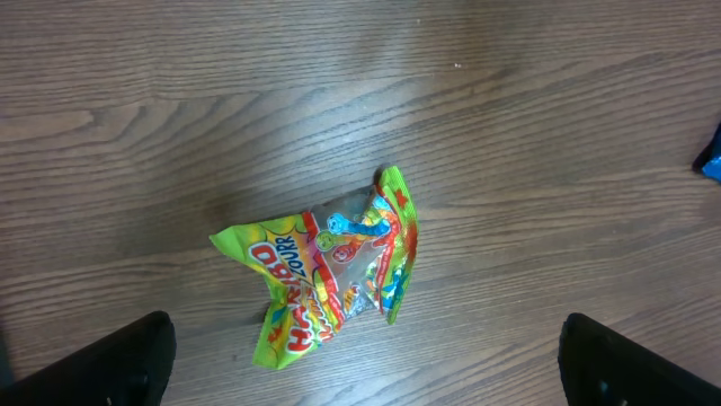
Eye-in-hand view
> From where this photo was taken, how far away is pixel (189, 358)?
32.5 centimeters
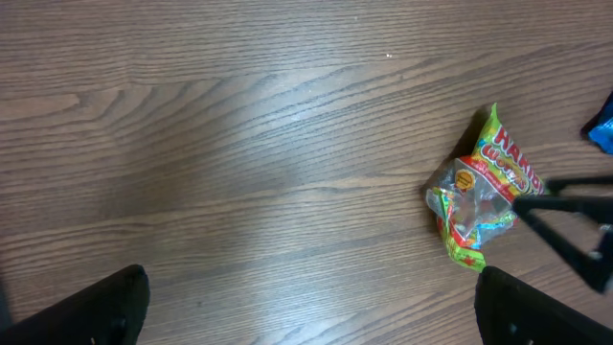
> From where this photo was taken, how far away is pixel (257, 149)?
32.4 centimeters
